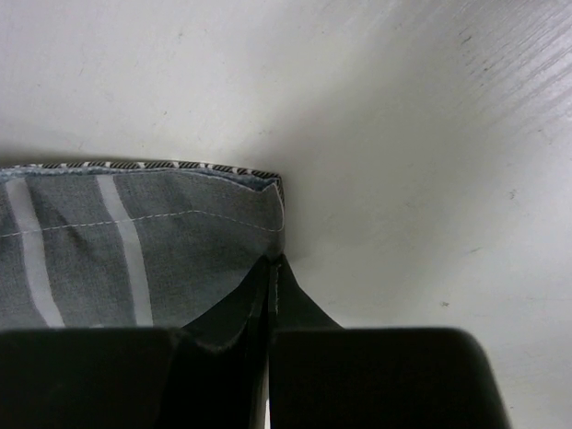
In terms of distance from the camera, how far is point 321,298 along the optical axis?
159 mm

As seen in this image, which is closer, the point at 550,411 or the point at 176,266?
the point at 176,266

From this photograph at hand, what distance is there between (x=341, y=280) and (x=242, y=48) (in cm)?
9.4

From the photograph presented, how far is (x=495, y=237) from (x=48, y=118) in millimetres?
163

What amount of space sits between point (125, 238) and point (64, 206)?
0.085 feet

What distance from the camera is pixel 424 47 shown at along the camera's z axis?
0.299 ft

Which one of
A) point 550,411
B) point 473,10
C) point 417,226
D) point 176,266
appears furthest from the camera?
point 550,411

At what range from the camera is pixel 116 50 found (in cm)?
10.9

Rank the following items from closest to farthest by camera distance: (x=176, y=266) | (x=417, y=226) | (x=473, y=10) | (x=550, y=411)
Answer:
1. (x=473, y=10)
2. (x=417, y=226)
3. (x=176, y=266)
4. (x=550, y=411)

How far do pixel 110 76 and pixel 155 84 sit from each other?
0.052 ft

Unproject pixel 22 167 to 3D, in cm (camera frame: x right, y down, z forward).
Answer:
(-10.0, -1.8, 13.7)

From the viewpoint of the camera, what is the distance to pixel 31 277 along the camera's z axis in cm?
15.4

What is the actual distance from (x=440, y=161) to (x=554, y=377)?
0.121 m

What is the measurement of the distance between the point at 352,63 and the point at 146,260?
0.108 metres

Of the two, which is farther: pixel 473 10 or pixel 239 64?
pixel 239 64

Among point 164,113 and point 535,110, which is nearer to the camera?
point 535,110

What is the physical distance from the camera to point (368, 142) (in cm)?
11.0

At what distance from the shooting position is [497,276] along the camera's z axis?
131 mm

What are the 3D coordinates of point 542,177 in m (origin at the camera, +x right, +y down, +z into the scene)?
(0.075, -0.011, 0.105)

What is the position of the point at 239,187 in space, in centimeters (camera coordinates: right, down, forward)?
(-1.6, -0.9, 12.7)

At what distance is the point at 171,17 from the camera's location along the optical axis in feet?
0.330

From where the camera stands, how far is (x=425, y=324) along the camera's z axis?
0.511 ft

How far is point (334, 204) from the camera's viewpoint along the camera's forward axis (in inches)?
4.98
